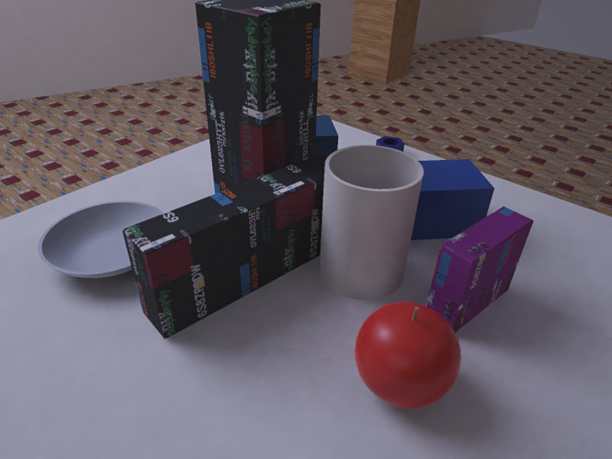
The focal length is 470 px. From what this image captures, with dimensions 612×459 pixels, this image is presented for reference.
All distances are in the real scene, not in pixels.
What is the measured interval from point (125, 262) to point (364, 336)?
23.8 centimetres

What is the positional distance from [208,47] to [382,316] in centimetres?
26.0

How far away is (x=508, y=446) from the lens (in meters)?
0.29

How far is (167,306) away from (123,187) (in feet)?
0.81

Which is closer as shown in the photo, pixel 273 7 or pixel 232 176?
pixel 273 7

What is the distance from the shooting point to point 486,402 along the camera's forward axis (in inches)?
12.45

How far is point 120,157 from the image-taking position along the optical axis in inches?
90.78

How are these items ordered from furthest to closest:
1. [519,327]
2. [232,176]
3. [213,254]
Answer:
[232,176] → [519,327] → [213,254]

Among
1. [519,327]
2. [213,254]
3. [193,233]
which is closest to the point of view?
[193,233]

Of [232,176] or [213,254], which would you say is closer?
[213,254]

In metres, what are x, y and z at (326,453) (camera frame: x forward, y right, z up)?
(0.285, 0.012, -0.137)

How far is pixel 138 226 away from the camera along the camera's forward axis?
0.33m

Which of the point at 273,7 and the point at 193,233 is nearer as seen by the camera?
the point at 193,233

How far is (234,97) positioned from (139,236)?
148mm

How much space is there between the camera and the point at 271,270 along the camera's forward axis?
1.320ft

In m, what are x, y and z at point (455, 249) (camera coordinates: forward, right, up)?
(0.331, 0.106, -0.014)

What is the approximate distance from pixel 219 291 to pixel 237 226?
2.24 inches

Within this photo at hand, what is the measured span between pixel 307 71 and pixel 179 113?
2.55 meters

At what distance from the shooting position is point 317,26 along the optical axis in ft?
1.28

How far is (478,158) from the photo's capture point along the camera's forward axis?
2.39 m

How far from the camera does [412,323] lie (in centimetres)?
28.8

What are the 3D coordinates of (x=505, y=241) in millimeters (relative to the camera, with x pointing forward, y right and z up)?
(343, 147, -9)

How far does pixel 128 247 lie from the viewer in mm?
334
